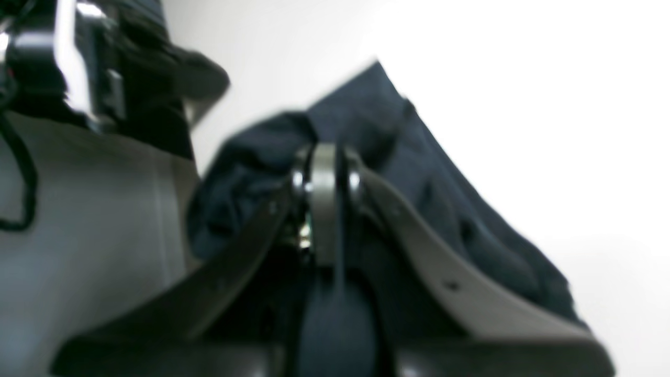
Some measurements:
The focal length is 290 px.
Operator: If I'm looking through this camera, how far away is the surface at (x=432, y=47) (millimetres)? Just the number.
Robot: 181
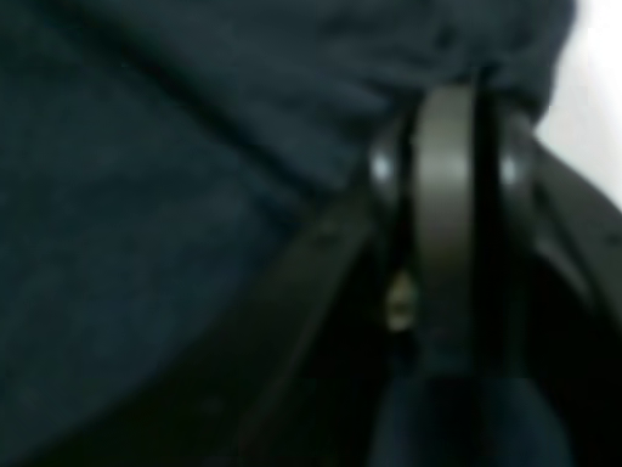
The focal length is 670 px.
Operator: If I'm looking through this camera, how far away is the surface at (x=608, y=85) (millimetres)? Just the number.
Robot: 126
